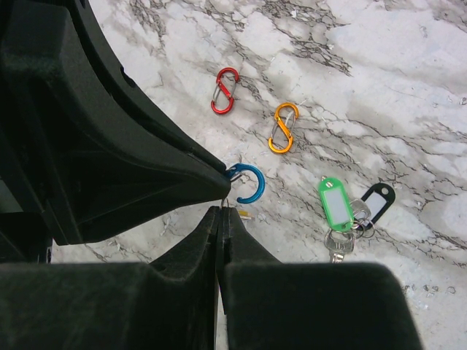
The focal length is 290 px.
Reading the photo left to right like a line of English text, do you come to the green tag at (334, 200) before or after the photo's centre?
after
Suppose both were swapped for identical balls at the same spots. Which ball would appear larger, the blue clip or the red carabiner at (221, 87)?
the blue clip
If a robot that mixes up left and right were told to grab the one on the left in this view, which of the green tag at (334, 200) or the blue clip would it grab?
the green tag
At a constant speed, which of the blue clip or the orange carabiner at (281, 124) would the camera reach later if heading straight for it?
the orange carabiner
